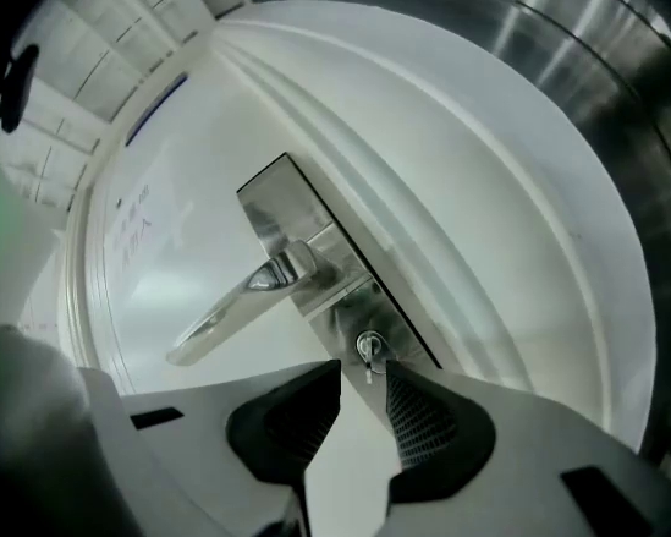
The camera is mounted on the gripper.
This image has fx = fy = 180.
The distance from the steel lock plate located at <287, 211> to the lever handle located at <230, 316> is 10.5 centimeters.
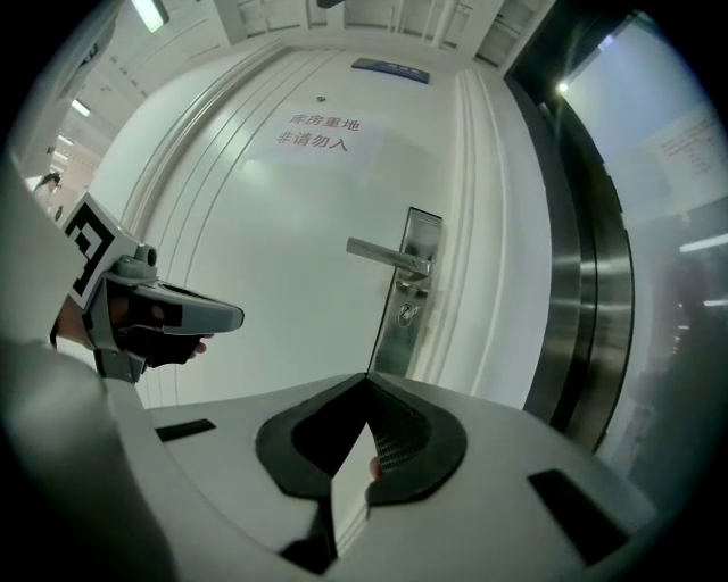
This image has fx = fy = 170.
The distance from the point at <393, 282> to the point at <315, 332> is 16.4 centimeters.
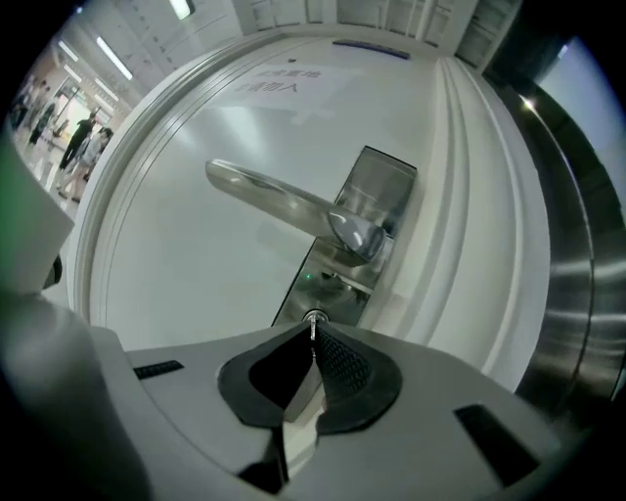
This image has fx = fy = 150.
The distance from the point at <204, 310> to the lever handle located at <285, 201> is 16.1 centimeters.
